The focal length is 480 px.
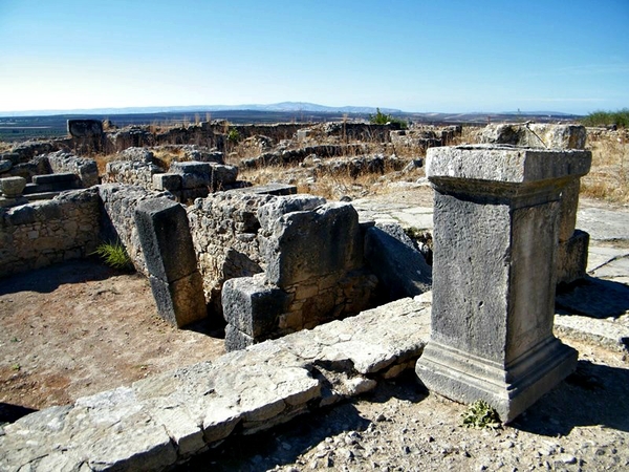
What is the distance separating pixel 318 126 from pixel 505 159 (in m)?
21.8

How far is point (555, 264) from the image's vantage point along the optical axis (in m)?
2.80

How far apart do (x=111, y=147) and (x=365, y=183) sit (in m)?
11.1

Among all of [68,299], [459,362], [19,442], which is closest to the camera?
[19,442]

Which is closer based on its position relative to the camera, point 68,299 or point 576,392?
point 576,392

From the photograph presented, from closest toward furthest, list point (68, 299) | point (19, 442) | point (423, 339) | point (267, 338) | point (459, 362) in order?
point (19, 442) < point (459, 362) < point (423, 339) < point (267, 338) < point (68, 299)

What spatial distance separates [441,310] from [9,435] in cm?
235

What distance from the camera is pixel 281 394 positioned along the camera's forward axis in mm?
2637

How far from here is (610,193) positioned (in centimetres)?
816

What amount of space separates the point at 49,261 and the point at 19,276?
634 mm

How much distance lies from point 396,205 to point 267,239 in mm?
3449

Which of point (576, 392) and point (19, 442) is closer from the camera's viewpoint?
point (19, 442)

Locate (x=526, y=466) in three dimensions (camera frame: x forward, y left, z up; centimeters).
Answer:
(226, -99, -107)

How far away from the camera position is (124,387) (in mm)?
2828

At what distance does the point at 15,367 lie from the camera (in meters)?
5.41

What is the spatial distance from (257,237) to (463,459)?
12.6ft

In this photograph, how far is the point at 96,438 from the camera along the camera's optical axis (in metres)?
2.31

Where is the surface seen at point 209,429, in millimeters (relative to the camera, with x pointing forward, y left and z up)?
(2387, 519, -953)

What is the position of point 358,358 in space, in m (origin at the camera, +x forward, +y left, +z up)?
(3.11, -0.28, -0.78)

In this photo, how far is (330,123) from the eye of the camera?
2336cm

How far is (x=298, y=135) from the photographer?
20.8 meters

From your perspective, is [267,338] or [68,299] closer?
[267,338]

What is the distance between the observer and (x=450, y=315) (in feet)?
9.09
